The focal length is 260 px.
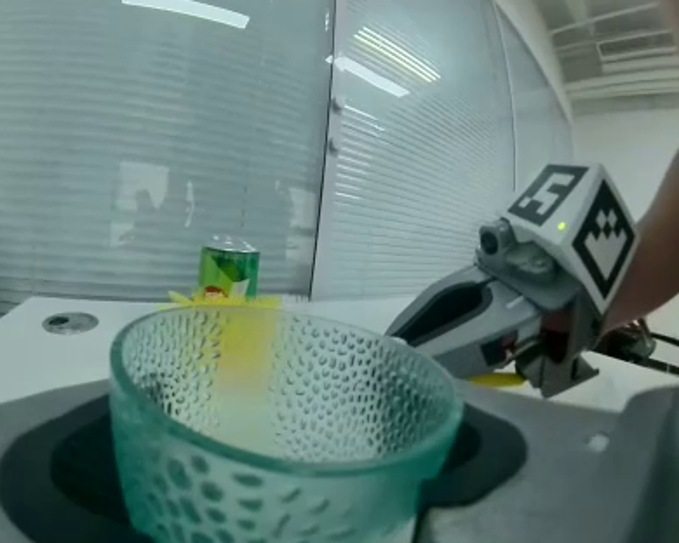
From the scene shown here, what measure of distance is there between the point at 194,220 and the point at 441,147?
2.542ft

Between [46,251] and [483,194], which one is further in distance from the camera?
[483,194]

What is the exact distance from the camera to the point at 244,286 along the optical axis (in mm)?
259

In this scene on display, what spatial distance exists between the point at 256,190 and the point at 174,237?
0.180m

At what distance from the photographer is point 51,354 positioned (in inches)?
5.60

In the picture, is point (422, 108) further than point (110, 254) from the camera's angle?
Yes

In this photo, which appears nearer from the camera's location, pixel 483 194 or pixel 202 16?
pixel 202 16

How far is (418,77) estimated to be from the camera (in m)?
0.700

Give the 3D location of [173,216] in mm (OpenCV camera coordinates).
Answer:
(-285, -94, 386)

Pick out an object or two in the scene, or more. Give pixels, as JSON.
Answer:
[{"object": "dimpled teal cup", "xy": [275, 455]}]

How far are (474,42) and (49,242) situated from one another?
1.621 m

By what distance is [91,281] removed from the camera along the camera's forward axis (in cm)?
31.9

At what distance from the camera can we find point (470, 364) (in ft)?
0.529

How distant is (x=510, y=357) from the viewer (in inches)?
6.38

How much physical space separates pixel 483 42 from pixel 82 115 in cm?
159.1

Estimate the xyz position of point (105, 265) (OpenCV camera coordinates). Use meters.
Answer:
(-0.387, -0.003, 0.329)

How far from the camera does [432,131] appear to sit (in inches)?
30.03

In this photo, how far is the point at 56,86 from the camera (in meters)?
0.204
